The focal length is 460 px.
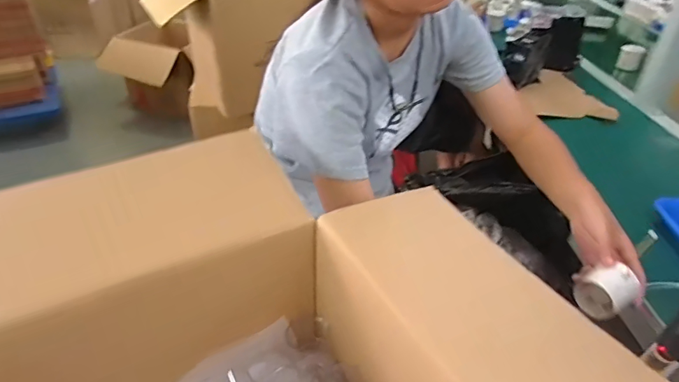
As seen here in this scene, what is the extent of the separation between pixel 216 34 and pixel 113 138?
1.328 m

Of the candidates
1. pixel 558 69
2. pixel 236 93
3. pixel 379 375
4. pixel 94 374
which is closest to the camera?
pixel 379 375

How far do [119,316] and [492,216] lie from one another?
713 mm

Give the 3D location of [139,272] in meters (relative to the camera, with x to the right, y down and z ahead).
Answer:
(-0.315, 0.128, 0.729)

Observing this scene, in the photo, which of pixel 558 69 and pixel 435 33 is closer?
pixel 435 33

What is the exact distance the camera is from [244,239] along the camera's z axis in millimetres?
802

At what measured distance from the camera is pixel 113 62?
216.1cm

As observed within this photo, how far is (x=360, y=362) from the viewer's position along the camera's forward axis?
0.557 m

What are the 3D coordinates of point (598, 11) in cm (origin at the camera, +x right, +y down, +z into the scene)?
(110.9, -77.1, 198.5)

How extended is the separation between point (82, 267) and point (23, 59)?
1.976 m

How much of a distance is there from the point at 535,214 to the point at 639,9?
1401 millimetres

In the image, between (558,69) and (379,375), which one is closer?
(379,375)

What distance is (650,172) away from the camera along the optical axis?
0.923m

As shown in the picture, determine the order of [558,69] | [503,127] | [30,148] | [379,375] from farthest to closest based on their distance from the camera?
[30,148], [558,69], [503,127], [379,375]

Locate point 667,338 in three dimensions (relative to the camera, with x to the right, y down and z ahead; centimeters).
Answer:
(32.7, 14.7, 46.3)

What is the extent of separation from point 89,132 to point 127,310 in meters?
2.072

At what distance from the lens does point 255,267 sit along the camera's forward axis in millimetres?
799

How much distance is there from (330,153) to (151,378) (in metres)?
0.436

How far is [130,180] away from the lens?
0.732m

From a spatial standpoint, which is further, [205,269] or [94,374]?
[205,269]

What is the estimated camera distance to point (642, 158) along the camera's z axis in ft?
3.099

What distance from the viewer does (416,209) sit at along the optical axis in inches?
22.11

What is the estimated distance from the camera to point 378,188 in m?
0.934
